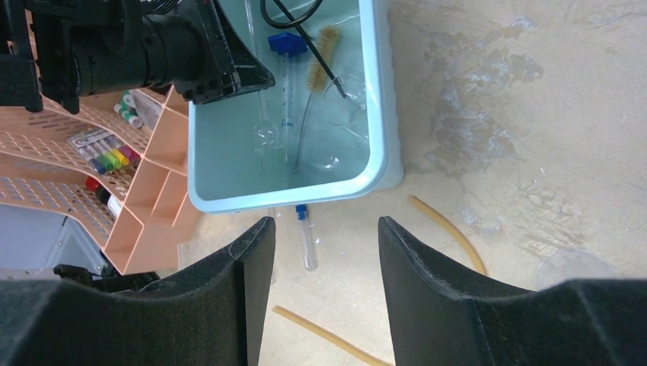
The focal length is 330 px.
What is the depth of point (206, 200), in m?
0.337
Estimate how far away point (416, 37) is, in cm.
39.9
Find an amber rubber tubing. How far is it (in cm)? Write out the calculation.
Position in the image: (419, 203)
Endpoints: (413, 195), (485, 268)
Apparent size = √((485 - 413)² + (268 - 195)²) = 103 px
Actual size ≈ 10.5 cm
Depth = focal length × actual size / apparent size = 330 × 10.5 / 103 = 33.6 cm
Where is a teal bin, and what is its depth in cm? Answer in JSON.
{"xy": [263, 164], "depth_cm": 42.9}
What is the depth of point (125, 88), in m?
0.261
